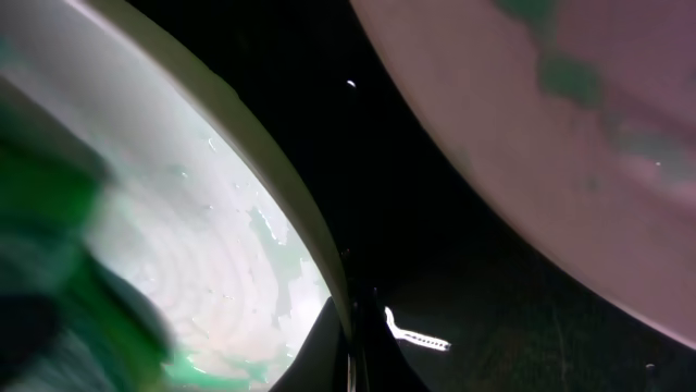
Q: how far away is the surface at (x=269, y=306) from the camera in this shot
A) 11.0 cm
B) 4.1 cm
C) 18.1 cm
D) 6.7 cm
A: A
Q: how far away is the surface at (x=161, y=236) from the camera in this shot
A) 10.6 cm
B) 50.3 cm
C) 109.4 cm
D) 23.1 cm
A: A
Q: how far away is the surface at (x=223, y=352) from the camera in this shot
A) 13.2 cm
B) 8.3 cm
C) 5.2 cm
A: A
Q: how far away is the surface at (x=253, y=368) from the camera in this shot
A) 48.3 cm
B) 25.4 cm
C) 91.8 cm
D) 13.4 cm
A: D
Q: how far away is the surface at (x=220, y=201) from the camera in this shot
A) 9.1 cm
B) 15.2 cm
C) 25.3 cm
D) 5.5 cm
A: A
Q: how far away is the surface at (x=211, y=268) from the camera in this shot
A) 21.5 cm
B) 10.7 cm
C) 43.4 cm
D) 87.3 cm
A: B
